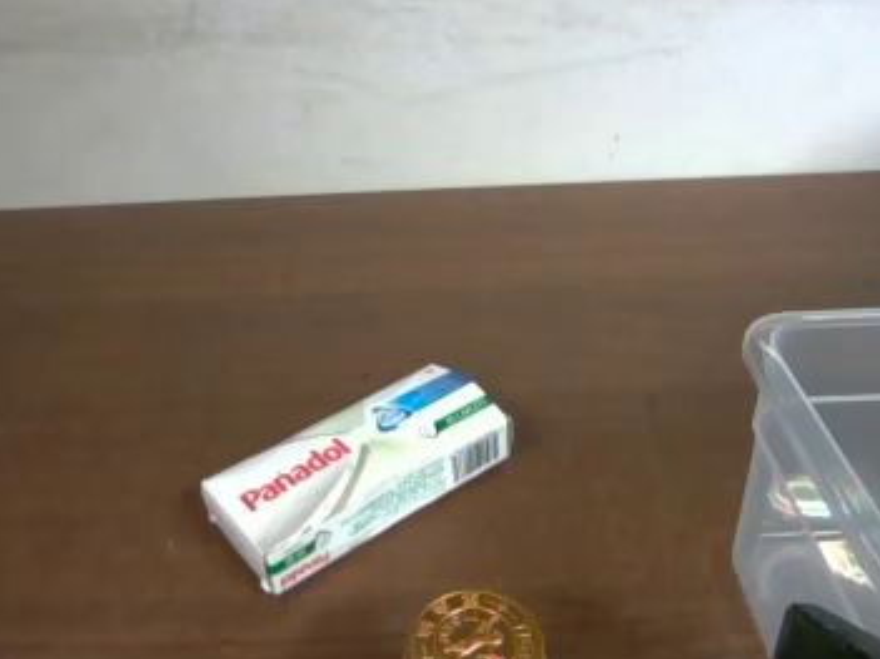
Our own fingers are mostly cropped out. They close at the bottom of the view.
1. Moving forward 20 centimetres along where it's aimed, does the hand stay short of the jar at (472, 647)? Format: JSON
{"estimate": false}
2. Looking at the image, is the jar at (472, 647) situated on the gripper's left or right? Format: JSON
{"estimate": "right"}
